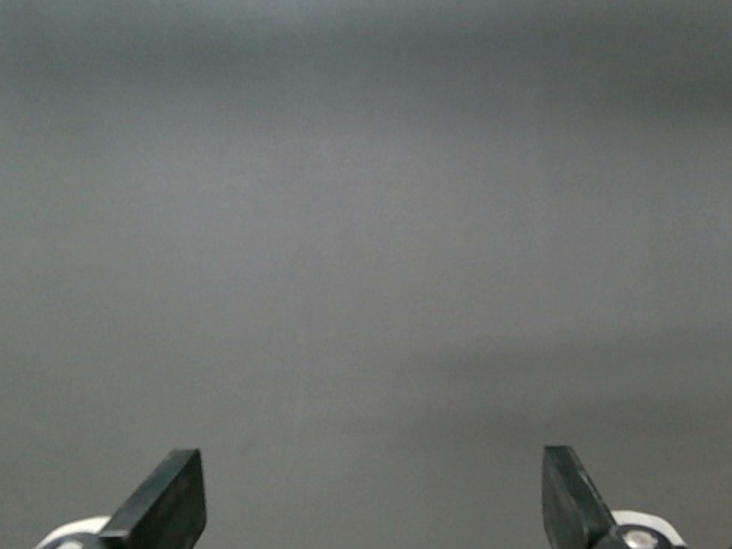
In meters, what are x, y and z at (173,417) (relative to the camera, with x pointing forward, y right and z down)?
(0.604, -0.193, 0.144)

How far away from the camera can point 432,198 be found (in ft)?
1.856

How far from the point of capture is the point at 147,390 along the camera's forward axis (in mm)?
605

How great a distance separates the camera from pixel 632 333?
55.6 centimetres

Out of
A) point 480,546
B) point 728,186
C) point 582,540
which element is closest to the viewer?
point 582,540

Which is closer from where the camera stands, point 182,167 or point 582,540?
point 582,540

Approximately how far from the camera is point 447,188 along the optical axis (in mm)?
564

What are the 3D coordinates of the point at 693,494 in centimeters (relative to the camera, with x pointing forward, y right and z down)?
(56.4, 33.1, 22.2)

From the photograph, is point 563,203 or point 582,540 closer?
point 582,540

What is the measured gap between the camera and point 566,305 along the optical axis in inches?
22.05

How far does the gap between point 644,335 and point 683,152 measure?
0.599ft

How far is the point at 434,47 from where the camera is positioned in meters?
0.555

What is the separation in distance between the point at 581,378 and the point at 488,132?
0.260 meters

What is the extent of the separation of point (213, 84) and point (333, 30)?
12.9cm

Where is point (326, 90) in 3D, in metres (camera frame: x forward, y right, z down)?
(0.567, -0.038, -0.179)

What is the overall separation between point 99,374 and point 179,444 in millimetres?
107

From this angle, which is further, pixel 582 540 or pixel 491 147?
pixel 491 147

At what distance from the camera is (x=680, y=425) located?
559mm

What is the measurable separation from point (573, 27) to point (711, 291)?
291 millimetres

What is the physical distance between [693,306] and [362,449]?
358 mm

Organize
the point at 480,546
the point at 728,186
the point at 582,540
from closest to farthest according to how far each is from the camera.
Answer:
the point at 582,540, the point at 728,186, the point at 480,546

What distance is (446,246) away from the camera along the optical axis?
56.7cm

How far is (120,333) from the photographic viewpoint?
602mm
